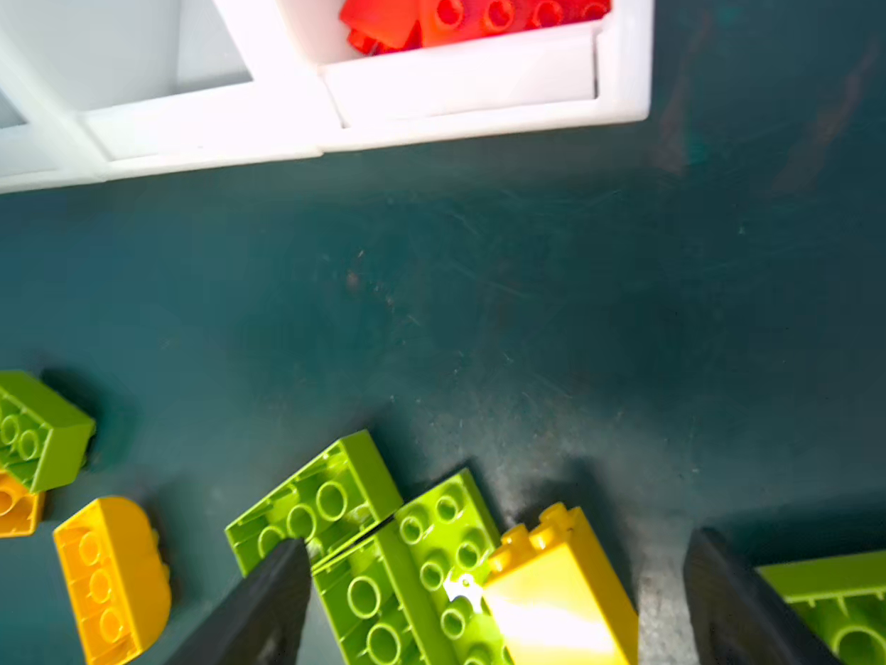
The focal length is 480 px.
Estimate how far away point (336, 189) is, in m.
0.215
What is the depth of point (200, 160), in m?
0.199
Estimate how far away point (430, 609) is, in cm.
17.2
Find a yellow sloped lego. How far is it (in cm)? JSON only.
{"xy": [114, 567], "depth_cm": 21.0}
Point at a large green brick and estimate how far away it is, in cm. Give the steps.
Position in the image: (341, 496)
Opposite edges: (241, 571), (383, 463)
Size in pixels = sqrt((383 - 241)^2 + (571 - 463)^2) = 178 px
True size: about 7.0 cm
Distance from the camera = focal length * true size / size in pixels = 480 * 7.0 / 178 = 18.9 cm
